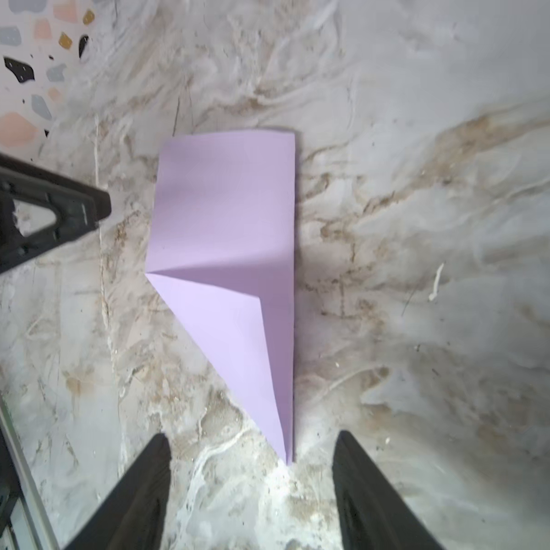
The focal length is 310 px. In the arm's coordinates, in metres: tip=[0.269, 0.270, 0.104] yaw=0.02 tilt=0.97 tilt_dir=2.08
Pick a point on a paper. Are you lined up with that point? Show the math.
Paper: pixel (228, 214)
Where the gripper would land if lowered straight down: (343, 424)
Offset right in the image ≈ -0.060 m
Offset up in the image ≈ 0.124 m
Image right, in the arm's axes = (cos(yaw), sin(yaw)) = (cos(0.02), sin(0.02)) = (1.000, 0.020)
Image up, in the arm's axes = (-sin(yaw), cos(yaw)) = (-0.020, 1.000)
Move = offset right · image right + offset up · image up = -0.060 · (1.000, 0.020) + 0.124 · (-0.020, 1.000) = (-0.062, 0.123) m
Target = tip + move = (0.269, 0.270) + (-0.062, 0.123) = (0.207, 0.393) m
Distance to move = √((-0.062)² + 0.123²) = 0.138 m
Lined up (within 0.02 m)? 0.138 ≥ 0.02, so no
